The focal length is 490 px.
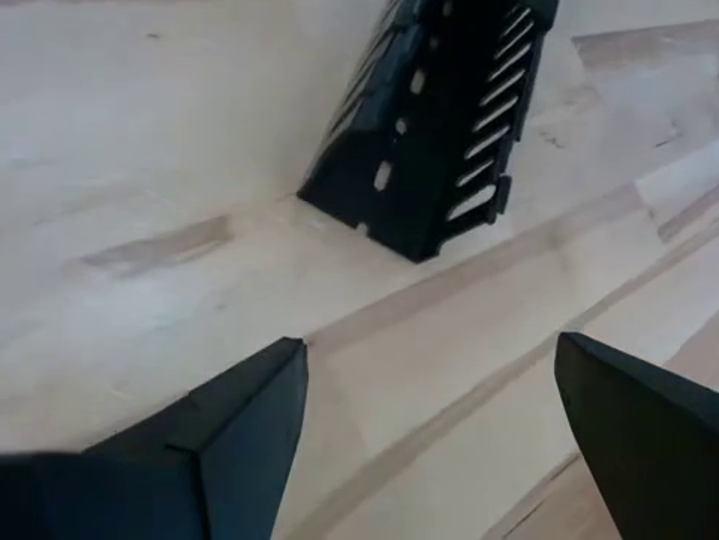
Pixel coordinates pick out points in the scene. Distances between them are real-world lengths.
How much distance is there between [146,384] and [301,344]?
0.065 meters

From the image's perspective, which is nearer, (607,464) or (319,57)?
(607,464)

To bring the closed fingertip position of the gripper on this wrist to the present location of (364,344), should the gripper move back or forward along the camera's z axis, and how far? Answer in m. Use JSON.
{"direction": "forward", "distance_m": 0.063}

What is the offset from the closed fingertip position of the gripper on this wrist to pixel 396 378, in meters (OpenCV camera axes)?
(-0.005, 0.019, 0.066)

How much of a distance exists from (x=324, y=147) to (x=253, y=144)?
0.025 meters

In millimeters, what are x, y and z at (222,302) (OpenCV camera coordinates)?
(-42, 10, 153)

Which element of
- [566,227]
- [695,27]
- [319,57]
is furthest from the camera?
[695,27]

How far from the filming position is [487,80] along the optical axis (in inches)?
8.27

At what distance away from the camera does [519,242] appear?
21.6 cm

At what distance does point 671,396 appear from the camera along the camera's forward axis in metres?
0.070

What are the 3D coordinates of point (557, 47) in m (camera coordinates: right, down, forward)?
(0.110, -0.123, 0.260)

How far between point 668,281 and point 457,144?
160 mm

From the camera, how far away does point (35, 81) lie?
0.145m

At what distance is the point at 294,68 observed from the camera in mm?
183

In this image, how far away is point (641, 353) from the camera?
239 millimetres

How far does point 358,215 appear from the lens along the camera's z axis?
0.177 meters

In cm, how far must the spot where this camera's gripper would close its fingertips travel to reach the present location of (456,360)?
8.3

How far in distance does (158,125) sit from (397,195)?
3.32 inches

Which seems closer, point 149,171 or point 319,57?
point 149,171

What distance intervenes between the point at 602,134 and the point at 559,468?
0.181 meters

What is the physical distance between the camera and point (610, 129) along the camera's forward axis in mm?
267

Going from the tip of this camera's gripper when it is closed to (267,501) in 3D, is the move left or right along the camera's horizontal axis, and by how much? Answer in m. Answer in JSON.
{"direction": "left", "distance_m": 0.034}

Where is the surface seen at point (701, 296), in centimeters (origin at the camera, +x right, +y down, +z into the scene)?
(20.6, 1.6, 27.4)

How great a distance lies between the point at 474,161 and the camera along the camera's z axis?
0.186 m

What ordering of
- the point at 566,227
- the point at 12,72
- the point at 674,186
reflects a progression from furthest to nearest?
the point at 674,186 > the point at 566,227 > the point at 12,72

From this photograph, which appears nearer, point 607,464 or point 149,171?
point 607,464

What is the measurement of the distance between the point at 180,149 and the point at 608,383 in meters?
0.139
